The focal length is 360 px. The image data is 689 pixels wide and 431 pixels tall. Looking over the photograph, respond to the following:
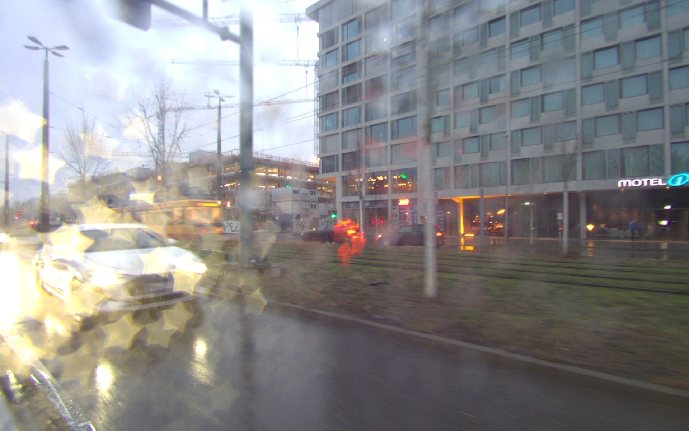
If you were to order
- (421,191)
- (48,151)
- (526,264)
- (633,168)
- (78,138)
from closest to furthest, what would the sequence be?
(526,264) → (78,138) → (48,151) → (633,168) → (421,191)

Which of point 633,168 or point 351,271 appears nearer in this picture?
point 351,271

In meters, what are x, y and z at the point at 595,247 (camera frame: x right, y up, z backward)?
(18.28, -2.30, -25.49)

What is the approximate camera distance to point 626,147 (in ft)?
95.5

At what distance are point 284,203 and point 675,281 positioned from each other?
6716cm

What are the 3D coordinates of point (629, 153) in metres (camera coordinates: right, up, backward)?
(23.65, 4.78, -29.19)

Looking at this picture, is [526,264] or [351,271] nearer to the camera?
[351,271]

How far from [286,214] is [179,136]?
5902 cm

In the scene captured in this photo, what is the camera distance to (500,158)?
3537cm

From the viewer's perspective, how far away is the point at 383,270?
948 centimetres

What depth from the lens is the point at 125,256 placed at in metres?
6.05

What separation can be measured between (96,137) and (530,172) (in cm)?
3414

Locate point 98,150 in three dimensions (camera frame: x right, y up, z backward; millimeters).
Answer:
(-13342, 3420, -19846)

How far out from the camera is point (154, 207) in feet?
96.1

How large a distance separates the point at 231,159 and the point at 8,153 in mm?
39076

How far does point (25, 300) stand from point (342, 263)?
25.4ft

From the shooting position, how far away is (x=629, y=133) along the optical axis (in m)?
29.2

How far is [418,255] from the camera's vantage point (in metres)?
13.9

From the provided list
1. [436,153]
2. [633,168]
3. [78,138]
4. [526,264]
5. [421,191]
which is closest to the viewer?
[526,264]

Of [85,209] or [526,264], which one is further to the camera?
[85,209]

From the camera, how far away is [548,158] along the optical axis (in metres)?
26.8

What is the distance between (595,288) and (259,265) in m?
6.93

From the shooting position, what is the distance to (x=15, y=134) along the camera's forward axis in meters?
43.6
